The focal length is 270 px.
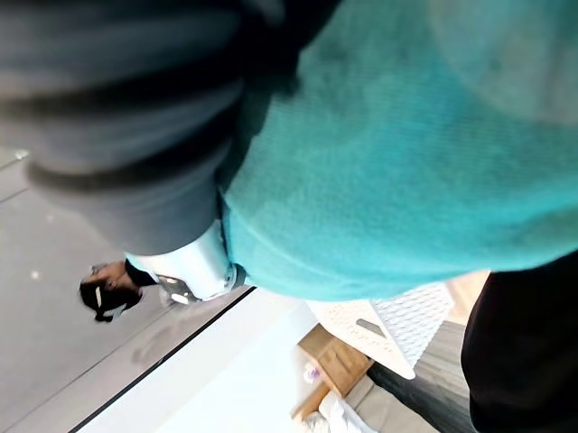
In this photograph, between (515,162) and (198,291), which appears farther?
(198,291)

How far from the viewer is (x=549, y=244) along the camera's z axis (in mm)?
84

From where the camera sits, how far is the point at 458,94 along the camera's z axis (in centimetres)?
6.9

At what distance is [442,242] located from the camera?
0.09 meters

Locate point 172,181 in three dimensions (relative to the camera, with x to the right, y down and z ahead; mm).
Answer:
(-28, -12, 71)

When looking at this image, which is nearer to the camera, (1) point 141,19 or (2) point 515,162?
(1) point 141,19

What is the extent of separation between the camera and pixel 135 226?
83 mm

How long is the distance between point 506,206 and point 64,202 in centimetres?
12.1

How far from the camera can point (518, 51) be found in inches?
2.42

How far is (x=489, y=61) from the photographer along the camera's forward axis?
6.4 centimetres

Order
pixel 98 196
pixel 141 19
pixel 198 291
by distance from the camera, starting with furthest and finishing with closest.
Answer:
pixel 198 291 → pixel 98 196 → pixel 141 19

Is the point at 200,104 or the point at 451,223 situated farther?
the point at 451,223

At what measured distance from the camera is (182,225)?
0.09 metres

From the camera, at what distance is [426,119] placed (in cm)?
7.3

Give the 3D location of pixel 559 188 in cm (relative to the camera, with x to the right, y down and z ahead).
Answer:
(7.4, -1.0, 7.2)

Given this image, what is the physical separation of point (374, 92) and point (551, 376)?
11.26 inches

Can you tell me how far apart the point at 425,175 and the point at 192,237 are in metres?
0.08

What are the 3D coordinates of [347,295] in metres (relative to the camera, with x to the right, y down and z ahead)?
(0.028, 0.029, 0.115)

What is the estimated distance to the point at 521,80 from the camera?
0.06 metres

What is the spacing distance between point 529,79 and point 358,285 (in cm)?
7.8

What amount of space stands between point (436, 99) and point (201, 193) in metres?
0.07

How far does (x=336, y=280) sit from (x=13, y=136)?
10.1 cm

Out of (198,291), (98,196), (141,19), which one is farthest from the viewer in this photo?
(198,291)
